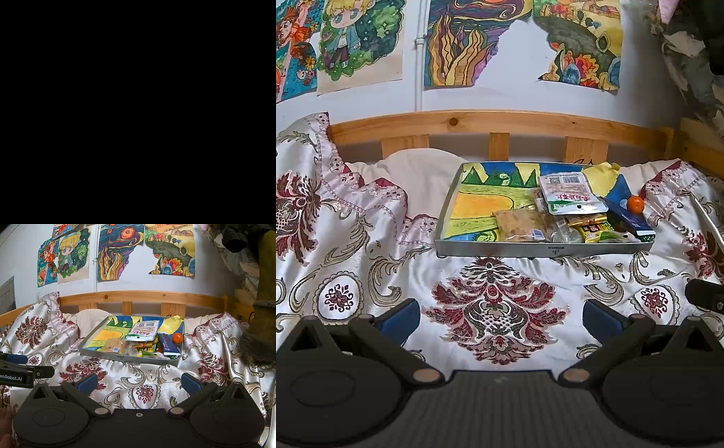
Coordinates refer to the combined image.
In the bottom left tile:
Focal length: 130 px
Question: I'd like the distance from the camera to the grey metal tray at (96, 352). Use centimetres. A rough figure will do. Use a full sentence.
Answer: The grey metal tray at (96, 352) sits 41 cm from the camera.

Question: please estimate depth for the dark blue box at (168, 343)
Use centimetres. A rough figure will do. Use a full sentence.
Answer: The range from the camera to the dark blue box at (168, 343) is 37 cm.

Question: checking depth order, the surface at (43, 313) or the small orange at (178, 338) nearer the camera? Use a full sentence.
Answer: The surface at (43, 313) and the small orange at (178, 338) differ in depth, and the closer of them is the small orange at (178, 338).

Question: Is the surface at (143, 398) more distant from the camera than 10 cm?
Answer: Yes.

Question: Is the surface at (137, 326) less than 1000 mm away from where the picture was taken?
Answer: Yes.

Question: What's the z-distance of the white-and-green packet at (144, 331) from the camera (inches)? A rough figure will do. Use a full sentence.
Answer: In this image, the depth of the white-and-green packet at (144, 331) is roughly 17 in.

